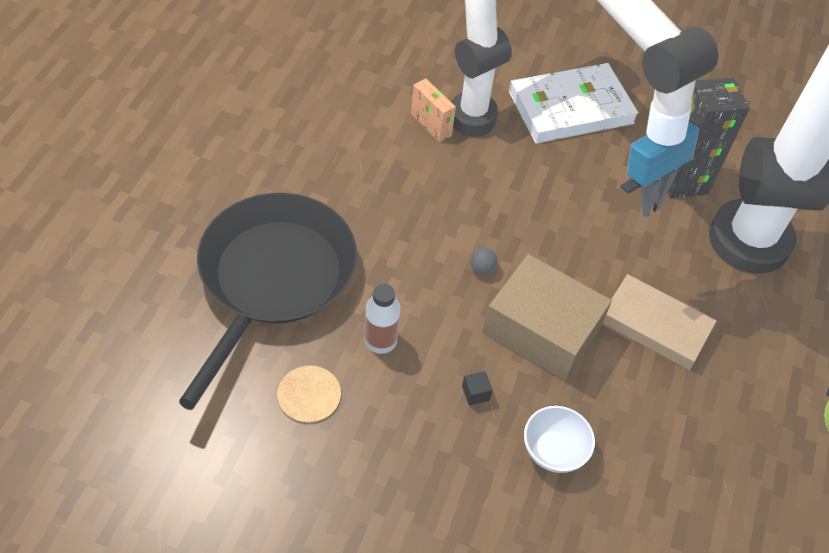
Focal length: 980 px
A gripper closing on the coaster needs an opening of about 9 centimeters.
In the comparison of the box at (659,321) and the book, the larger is the book.
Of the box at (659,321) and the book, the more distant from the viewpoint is the book.
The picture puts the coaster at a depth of 139 centimeters.
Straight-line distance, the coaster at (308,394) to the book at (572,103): 72 centimeters.
